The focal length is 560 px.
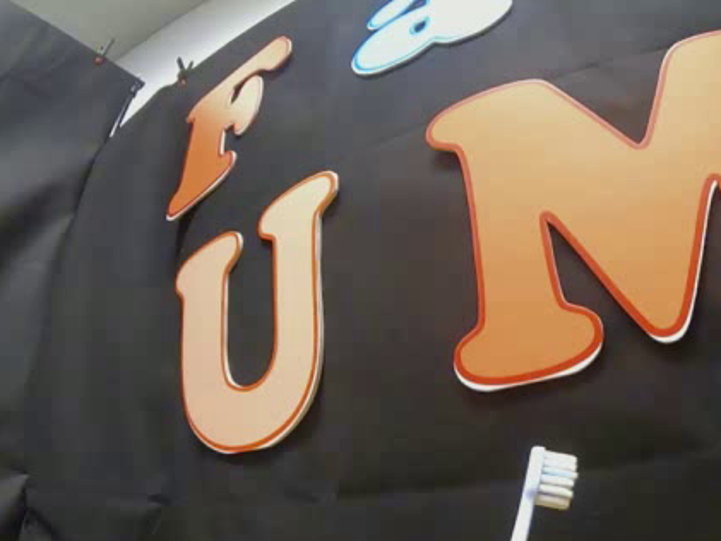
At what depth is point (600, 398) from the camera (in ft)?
1.11

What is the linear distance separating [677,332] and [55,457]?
791 millimetres

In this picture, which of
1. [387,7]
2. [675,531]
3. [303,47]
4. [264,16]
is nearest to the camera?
[675,531]

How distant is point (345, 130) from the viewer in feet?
2.07

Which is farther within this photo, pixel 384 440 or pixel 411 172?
pixel 411 172

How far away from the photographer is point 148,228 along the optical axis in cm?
83.9

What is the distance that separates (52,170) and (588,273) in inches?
39.78

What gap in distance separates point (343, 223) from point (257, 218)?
0.16 m

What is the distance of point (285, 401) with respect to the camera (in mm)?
526

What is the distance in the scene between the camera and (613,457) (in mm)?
315

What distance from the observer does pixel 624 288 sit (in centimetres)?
35.5

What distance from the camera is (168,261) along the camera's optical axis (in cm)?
78.1

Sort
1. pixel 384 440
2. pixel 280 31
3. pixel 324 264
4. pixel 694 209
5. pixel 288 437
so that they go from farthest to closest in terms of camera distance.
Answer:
pixel 280 31 → pixel 324 264 → pixel 288 437 → pixel 384 440 → pixel 694 209

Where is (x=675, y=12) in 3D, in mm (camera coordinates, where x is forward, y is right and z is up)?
(419, 280, 304)

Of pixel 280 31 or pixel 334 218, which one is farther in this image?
pixel 280 31

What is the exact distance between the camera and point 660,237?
352 millimetres

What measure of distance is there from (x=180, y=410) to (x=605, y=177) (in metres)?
0.55

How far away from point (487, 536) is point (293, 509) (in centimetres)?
20.3

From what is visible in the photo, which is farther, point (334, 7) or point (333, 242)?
point (334, 7)

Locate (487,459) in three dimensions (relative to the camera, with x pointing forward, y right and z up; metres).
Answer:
(0.373, 0.090, -0.157)

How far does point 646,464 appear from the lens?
0.30 metres

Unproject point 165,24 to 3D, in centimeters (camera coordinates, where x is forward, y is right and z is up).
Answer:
(158.5, -70.2, 93.7)

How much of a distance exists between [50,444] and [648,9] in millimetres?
963
